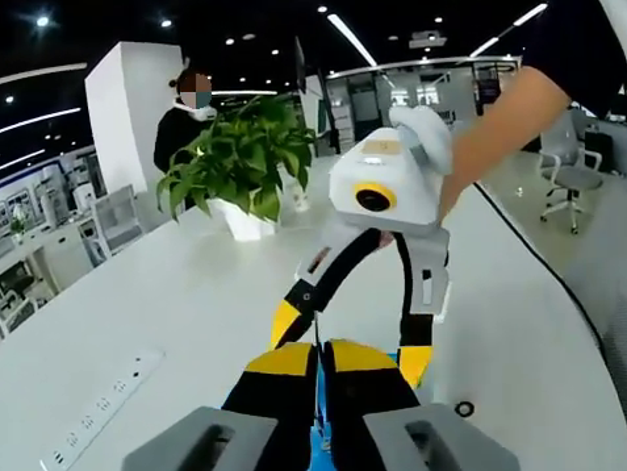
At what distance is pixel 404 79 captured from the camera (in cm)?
462.4

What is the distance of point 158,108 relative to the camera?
270.3 centimetres

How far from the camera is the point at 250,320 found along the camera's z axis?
403mm

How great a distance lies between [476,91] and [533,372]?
19.457ft

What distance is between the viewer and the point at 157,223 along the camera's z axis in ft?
9.15

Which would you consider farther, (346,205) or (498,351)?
(498,351)

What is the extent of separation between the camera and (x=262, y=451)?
0.05 m

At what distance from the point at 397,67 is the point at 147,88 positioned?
4.47 m

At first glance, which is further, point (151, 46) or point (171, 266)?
point (151, 46)

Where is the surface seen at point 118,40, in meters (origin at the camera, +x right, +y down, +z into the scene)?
(-2.384, -2.292, 2.084)

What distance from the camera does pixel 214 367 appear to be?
318 millimetres

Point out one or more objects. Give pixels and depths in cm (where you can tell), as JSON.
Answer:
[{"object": "square white pillar", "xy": [128, 109], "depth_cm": 232.6}, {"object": "pale swivel office chair", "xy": [571, 170]}, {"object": "white pot", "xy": [245, 223], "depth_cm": 67.1}]

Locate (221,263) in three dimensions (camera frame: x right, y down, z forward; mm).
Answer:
(-208, 66, 603)

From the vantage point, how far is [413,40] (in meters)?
4.19

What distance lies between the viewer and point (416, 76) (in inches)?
179.17

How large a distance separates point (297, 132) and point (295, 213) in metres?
0.27

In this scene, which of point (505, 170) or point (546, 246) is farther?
point (505, 170)

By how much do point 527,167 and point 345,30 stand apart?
359.3 cm
